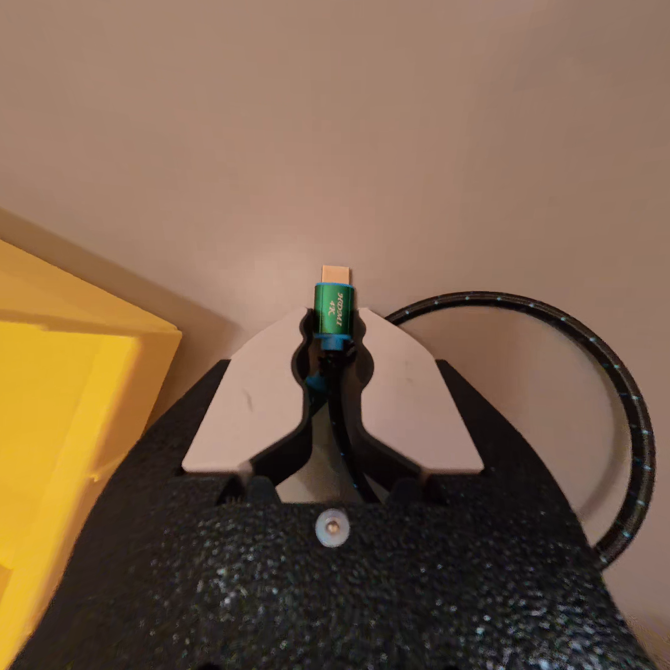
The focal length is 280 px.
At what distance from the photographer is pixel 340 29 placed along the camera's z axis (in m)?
0.139

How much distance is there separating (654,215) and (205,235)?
0.717 ft

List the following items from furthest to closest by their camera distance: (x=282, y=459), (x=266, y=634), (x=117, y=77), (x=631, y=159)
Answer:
(x=117, y=77) > (x=631, y=159) > (x=282, y=459) > (x=266, y=634)

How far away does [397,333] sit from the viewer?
10.7cm

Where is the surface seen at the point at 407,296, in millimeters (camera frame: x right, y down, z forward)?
(37, -19, 143)

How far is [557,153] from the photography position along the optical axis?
0.434 ft

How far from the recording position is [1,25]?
0.513 feet

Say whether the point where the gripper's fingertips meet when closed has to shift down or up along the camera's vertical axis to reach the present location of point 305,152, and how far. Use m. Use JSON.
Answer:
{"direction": "up", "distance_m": 0.083}

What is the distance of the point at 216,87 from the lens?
147 mm

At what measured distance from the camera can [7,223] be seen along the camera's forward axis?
164mm

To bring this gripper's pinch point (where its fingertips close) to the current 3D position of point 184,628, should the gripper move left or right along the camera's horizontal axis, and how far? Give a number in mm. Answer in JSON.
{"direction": "left", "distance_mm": 20}

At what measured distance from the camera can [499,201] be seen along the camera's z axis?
0.136m

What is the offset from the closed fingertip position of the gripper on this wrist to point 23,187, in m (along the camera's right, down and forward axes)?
(-0.178, -0.074, 0.018)

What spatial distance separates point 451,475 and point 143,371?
0.120 meters

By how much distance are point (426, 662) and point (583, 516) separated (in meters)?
0.158

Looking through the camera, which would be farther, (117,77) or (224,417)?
(117,77)

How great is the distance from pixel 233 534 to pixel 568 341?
160 mm

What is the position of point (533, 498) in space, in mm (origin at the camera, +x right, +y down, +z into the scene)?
(40, 33, 57)

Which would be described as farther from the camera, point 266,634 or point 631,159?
point 631,159

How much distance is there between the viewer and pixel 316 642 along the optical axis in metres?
0.038

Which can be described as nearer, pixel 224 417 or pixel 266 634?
pixel 266 634

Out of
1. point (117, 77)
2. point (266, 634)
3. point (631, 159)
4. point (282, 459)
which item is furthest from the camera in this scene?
point (117, 77)

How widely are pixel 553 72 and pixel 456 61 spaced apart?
44mm

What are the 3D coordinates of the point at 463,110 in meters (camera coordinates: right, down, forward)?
(0.062, -0.108, 0.135)

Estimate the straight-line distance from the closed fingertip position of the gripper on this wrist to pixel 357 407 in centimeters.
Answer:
5.1

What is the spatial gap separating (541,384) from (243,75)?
0.713 ft

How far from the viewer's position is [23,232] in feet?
0.534
